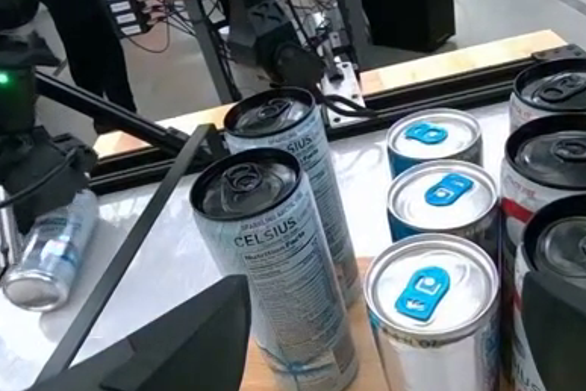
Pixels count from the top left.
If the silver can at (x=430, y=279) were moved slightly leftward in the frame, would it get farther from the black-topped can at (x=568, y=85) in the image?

yes

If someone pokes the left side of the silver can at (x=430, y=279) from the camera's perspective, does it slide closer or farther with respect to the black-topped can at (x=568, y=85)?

closer

